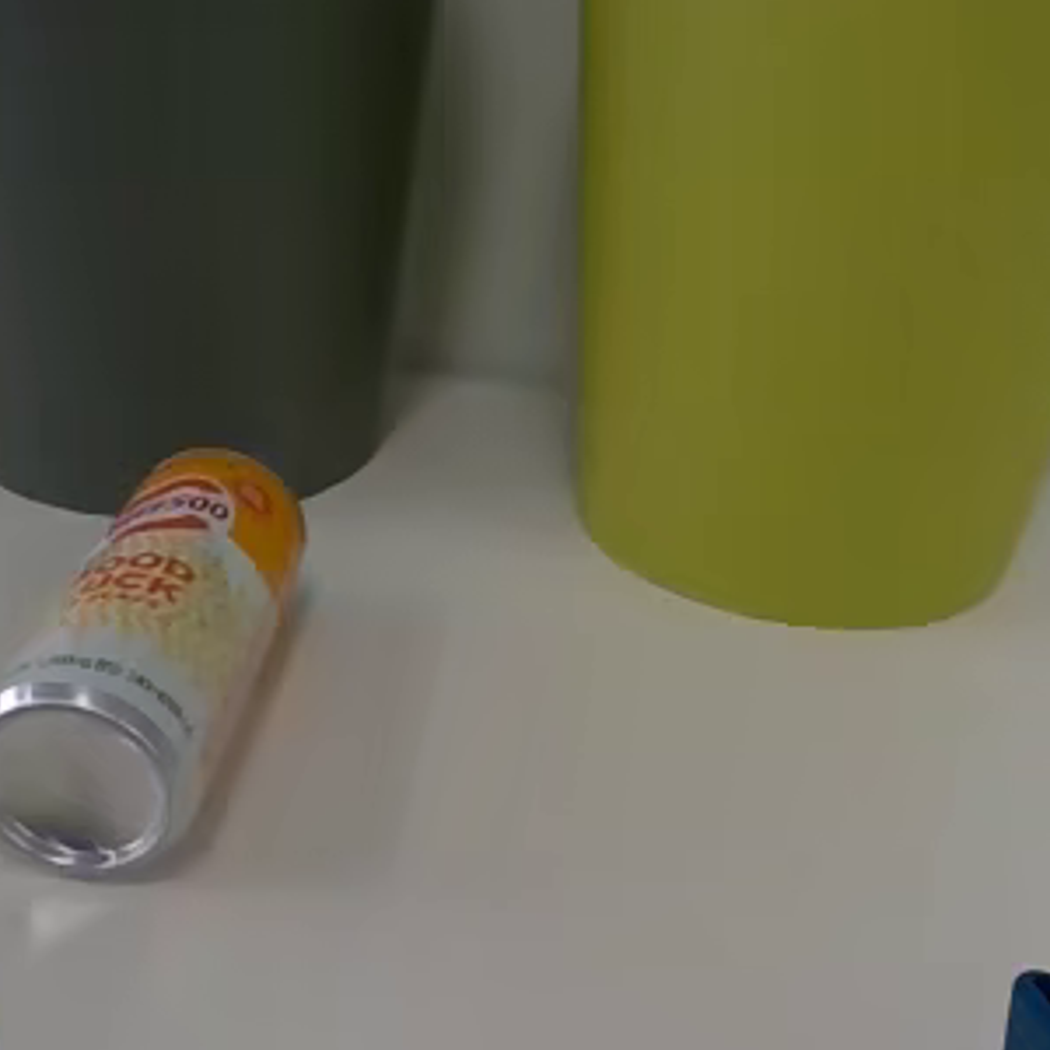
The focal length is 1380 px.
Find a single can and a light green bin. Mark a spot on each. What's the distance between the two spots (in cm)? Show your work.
Single can: at (138, 656), depth ≈ 30.7 cm
Light green bin: at (890, 173), depth ≈ 35.8 cm
Offset across the image ≈ 22.2 cm
Depth offset = 35.8 - 30.7 = 5.1 cm
Distance = sqrt(offset across the image^2 + depth offset^2) = sqrt(22.2^2 + 5.1^2) = 22.8 cm
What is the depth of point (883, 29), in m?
0.337
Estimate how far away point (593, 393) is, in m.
0.459
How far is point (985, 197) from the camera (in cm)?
36.0
